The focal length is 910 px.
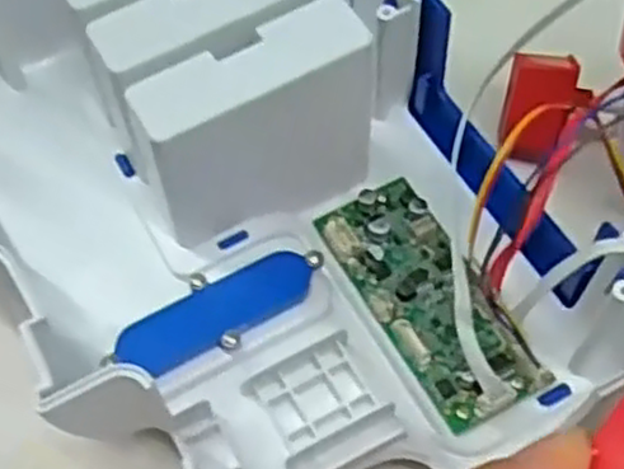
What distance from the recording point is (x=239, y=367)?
228 millimetres

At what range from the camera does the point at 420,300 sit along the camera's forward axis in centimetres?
24.4

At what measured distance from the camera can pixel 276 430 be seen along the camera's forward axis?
0.217 metres

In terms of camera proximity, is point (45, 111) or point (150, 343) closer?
point (150, 343)

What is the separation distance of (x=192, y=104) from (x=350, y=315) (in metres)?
0.070

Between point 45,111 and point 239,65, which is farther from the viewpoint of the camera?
point 45,111

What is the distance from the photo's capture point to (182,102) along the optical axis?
21.0 centimetres

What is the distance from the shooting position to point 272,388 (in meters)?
0.222

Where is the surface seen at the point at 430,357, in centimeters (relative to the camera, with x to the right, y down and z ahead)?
(3.0, 3.2, 23.4)

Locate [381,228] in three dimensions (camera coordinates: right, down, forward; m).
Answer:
(0.019, -0.002, 0.252)

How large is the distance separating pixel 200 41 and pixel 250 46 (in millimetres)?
12

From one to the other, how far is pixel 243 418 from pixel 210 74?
82 millimetres

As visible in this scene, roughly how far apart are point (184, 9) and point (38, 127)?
0.265 feet

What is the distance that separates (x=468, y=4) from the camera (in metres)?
0.317

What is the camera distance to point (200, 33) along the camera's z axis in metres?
0.220

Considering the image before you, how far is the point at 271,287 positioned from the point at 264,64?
0.186 feet

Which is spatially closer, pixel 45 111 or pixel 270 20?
pixel 270 20

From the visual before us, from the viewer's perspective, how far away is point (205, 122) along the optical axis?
0.209m

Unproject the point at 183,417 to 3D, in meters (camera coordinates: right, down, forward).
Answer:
(-0.031, 0.044, 0.215)

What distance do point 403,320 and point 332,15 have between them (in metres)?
0.079

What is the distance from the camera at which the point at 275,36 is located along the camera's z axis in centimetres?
22.1
